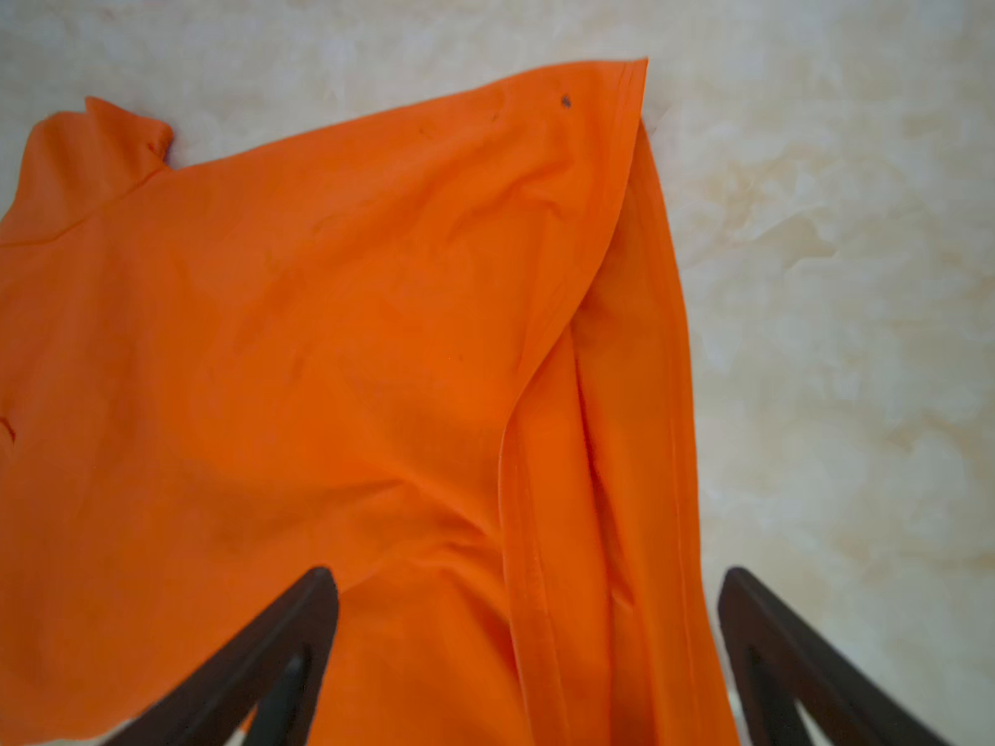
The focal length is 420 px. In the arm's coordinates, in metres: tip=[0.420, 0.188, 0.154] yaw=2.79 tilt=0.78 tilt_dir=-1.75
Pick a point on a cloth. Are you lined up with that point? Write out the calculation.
Cloth: at (337, 349)
Spot straight below the gripper: (572, 543)
Gap right in the image ≈ -0.148 m
Gap up in the image ≈ 0.105 m
Image right, in the arm's axes = (cos(yaw), sin(yaw)) = (cos(2.79), sin(2.79)) = (-0.939, 0.344)
Image up, in the arm's axes = (-sin(yaw), cos(yaw)) = (-0.344, -0.939)
Move = gap right · image right + gap up · image up = -0.148 · (-0.939, 0.344) + 0.105 · (-0.344, -0.939) = (0.103, -0.150) m
Target = tip + move = (0.420, 0.188) + (0.103, -0.150) = (0.523, 0.038) m
Distance to move = √(0.103² + (-0.150)²) = 0.182 m
Lined up (within 0.02 m)? 0.182 ≥ 0.02, so no
